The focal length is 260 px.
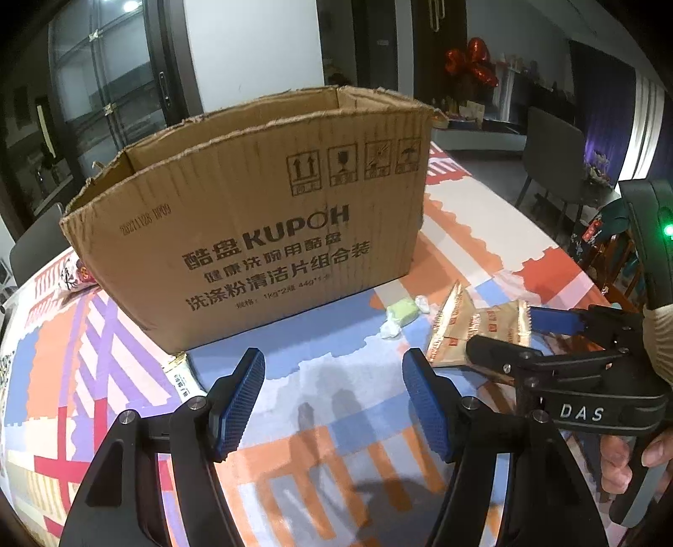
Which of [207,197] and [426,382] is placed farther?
[207,197]

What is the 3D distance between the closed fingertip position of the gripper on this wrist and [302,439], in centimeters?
7.1

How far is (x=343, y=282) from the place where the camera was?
204 millimetres

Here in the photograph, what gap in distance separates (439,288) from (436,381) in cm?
15.0

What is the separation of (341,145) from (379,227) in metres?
0.07

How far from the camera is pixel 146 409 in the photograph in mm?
157

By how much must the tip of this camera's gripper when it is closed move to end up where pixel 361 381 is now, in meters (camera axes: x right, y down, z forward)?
(0.020, 0.032, 0.043)

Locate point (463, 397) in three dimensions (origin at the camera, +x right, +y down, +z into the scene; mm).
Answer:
(45, 38, 75)

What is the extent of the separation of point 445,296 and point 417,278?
0.03 meters

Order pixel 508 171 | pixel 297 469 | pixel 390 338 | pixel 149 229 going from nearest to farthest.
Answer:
pixel 149 229 < pixel 297 469 < pixel 390 338 < pixel 508 171

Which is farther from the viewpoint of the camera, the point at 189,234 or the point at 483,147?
the point at 483,147

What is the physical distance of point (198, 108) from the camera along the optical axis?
864 millimetres

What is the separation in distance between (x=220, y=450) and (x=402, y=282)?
202 millimetres

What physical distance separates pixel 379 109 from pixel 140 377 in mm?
275

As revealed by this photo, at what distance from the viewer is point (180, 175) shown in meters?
0.10

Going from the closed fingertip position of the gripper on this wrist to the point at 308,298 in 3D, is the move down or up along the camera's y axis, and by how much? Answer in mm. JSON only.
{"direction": "up", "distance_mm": 25}

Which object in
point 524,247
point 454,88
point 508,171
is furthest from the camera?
point 508,171

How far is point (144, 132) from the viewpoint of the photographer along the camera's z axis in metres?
0.92

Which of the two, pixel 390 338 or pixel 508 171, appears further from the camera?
pixel 508 171

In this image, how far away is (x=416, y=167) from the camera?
0.479 feet

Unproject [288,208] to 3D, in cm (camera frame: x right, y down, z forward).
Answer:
(-2.5, -4.3, 13.7)

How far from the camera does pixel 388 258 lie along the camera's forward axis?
0.20m

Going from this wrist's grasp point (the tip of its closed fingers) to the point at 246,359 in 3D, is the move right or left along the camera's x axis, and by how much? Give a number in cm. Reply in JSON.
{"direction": "left", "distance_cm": 3.7}

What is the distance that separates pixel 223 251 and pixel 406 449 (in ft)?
0.55

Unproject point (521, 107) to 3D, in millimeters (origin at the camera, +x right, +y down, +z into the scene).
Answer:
(2337, -2220, 1988)

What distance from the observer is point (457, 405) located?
0.239 feet

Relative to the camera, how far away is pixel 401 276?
0.23 m
